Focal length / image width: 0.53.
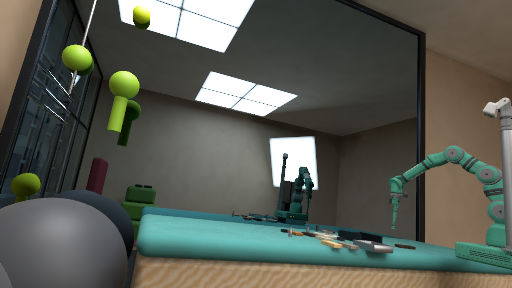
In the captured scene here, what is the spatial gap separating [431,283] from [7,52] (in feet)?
9.642

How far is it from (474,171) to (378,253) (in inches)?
28.86

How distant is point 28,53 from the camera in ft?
5.564

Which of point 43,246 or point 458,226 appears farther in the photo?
point 458,226

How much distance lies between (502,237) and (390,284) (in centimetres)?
59.1

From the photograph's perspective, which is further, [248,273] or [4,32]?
[4,32]

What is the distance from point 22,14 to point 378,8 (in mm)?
3010

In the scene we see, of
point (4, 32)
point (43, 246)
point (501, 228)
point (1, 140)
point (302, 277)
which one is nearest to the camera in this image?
point (43, 246)

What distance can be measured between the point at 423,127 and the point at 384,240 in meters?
1.365

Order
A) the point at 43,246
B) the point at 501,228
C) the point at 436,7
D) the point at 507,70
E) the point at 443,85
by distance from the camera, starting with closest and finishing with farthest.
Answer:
the point at 43,246, the point at 501,228, the point at 436,7, the point at 443,85, the point at 507,70

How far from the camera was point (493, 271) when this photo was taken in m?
1.711

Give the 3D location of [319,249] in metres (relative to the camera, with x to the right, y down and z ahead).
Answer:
(0.297, 0.494, 1.309)

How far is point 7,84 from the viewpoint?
180.1cm

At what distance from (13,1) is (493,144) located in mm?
5048

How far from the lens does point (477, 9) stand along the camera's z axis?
8.787 feet

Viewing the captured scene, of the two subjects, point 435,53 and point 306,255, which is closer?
point 306,255

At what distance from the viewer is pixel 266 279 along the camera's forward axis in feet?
3.944

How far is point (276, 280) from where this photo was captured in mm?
1218

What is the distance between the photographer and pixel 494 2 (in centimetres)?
257.1

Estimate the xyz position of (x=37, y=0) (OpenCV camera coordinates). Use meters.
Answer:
(-1.510, -0.991, 1.931)

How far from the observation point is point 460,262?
1618 millimetres

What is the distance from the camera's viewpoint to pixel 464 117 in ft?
11.258

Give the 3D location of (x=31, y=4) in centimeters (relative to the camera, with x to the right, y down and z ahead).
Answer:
(-153.8, -95.6, 191.4)
